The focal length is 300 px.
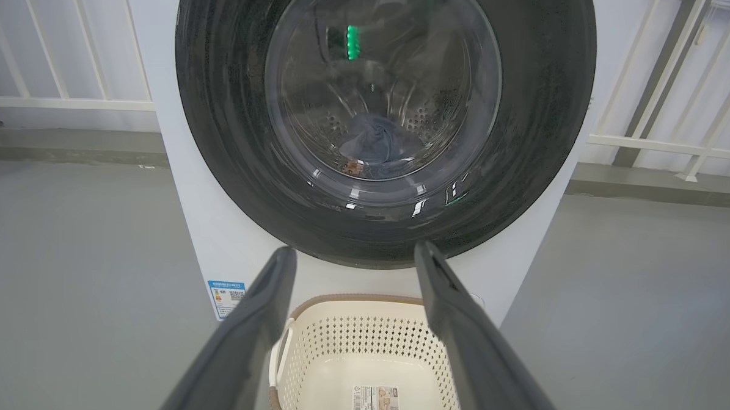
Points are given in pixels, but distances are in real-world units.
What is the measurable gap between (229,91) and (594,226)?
1.204m

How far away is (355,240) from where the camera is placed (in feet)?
1.416

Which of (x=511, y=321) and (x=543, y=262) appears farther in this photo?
(x=543, y=262)

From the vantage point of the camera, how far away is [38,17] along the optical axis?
0.941m

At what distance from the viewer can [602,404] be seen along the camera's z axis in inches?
19.64

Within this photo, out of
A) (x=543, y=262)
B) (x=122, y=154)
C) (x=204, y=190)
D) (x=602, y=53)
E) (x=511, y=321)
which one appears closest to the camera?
(x=602, y=53)

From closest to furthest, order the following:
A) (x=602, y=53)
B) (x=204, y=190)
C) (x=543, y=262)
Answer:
(x=602, y=53), (x=204, y=190), (x=543, y=262)

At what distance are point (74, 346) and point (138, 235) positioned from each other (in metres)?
0.340

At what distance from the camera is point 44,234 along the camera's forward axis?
0.772 metres

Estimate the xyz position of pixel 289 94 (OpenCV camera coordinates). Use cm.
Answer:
(-9.8, -14.3, 38.2)

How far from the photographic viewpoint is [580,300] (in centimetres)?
71.6

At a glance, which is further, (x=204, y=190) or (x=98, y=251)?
(x=98, y=251)

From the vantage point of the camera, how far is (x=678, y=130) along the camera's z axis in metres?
1.208

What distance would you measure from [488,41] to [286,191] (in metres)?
0.306

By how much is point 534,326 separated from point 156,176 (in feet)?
4.207

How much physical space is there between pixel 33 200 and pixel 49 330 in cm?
63.9

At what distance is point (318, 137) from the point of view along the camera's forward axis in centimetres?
42.0

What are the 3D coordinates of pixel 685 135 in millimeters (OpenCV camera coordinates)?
(1372, -298, 1221)

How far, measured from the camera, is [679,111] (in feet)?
3.962

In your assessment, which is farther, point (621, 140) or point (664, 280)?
point (621, 140)

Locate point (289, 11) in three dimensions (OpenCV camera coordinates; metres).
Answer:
(-0.084, -0.216, 0.324)

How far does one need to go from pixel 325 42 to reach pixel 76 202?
1046mm

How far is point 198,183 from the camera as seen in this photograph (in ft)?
1.390
